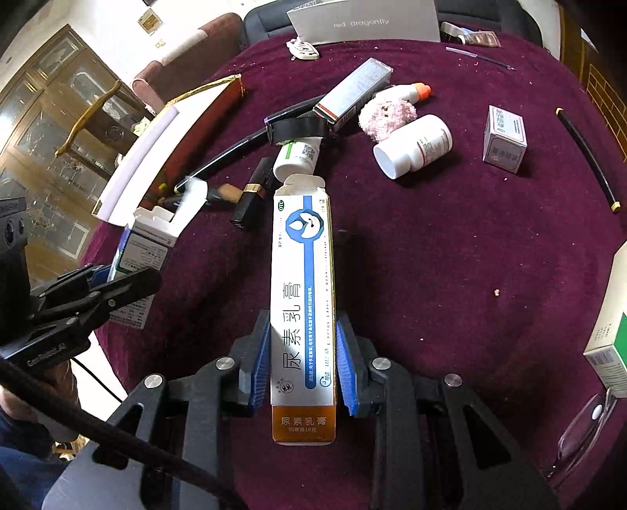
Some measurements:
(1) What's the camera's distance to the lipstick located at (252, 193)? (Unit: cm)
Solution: 20.7 centimetres
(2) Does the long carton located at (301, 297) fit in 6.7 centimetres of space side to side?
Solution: yep
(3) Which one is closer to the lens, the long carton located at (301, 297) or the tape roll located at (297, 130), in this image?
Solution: the long carton
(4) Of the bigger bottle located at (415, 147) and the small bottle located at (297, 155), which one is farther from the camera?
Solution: the small bottle
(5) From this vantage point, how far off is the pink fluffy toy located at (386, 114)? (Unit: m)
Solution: 0.174 metres
